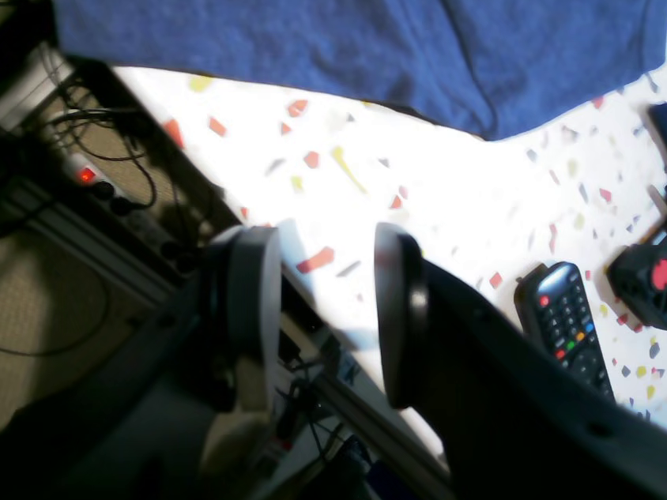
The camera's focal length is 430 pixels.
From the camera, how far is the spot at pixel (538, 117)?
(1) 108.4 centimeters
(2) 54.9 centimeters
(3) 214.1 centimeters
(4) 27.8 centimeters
(4)
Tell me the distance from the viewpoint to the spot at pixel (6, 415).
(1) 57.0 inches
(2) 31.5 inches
(2)
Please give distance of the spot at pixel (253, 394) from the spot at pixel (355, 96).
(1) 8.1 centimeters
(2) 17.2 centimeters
(2)
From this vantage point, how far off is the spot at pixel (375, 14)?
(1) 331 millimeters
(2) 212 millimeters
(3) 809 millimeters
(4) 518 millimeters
(2)
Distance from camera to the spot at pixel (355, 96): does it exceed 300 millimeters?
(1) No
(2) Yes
(1)
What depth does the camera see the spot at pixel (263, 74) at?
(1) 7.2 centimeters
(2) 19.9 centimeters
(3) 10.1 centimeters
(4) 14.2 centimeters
(2)
